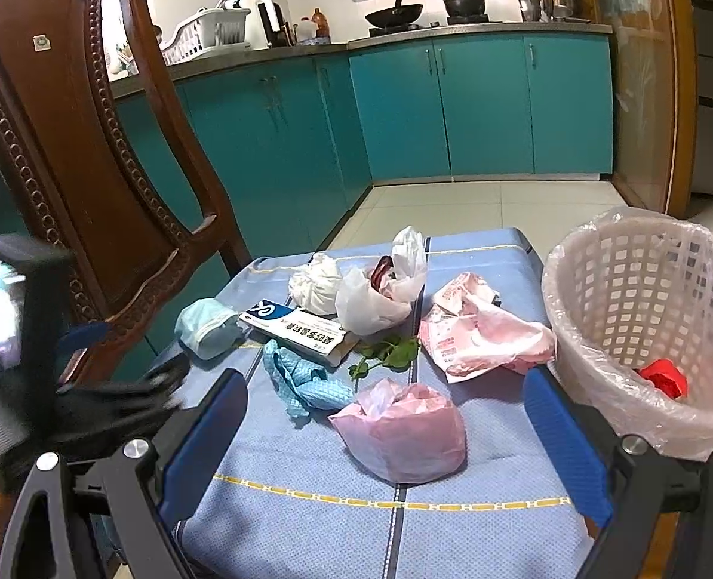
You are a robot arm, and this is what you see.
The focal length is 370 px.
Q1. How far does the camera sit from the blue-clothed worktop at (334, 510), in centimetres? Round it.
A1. About 22 cm.

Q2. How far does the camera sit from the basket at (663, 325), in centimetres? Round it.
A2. About 34 cm.

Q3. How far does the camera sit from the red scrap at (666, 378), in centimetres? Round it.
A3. About 33 cm.

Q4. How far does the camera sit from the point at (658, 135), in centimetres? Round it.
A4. About 88 cm.

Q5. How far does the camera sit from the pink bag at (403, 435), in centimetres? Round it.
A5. About 21 cm.

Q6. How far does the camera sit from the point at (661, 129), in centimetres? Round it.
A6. About 85 cm.

